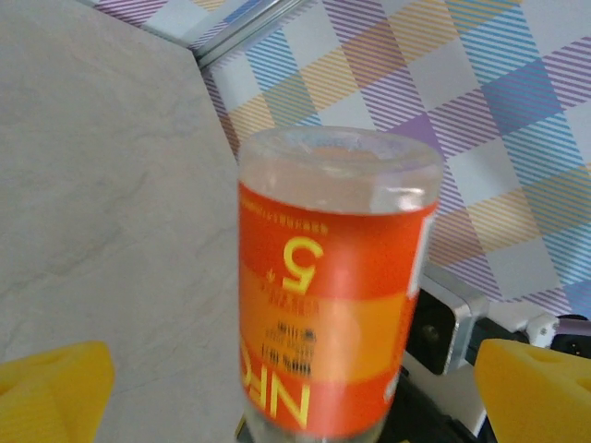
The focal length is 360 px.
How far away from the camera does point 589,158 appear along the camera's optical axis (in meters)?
0.54

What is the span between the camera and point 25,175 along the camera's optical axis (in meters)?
0.33

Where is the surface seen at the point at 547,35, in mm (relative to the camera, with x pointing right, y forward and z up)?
(384, 537, 280)

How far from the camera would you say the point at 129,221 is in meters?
0.42

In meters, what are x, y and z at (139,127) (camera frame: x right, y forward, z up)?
(-0.203, 0.488, 0.128)

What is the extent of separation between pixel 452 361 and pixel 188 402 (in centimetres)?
33.0

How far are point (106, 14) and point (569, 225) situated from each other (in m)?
0.77

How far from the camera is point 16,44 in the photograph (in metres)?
0.37

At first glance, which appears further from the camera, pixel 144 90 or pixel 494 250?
pixel 494 250

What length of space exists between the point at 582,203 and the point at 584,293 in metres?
0.15

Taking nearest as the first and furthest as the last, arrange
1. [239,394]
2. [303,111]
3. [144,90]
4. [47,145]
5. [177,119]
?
1. [47,145]
2. [239,394]
3. [144,90]
4. [177,119]
5. [303,111]

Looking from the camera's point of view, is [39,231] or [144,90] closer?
[39,231]

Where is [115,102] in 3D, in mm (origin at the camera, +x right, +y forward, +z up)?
(-226, 466, 155)

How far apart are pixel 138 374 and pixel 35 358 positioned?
320mm

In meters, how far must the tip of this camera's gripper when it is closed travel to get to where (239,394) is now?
0.43

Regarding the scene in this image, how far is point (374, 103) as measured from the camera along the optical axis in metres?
0.65

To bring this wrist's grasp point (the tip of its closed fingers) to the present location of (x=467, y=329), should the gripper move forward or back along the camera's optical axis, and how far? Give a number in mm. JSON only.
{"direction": "forward", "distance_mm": 63}

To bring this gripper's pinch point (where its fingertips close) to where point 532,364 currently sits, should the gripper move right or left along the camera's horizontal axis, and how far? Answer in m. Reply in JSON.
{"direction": "right", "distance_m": 0.050}

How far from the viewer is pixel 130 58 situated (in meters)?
0.52

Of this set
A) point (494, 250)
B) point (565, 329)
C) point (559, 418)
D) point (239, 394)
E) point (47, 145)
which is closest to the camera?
point (559, 418)

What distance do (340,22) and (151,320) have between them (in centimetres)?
58.1

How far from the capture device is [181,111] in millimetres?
588

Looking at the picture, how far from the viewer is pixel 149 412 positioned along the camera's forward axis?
1.160 feet

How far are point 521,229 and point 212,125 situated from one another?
0.56 metres

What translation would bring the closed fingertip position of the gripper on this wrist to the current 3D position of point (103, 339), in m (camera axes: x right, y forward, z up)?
(-0.177, 0.248, -0.075)

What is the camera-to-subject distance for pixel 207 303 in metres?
0.48
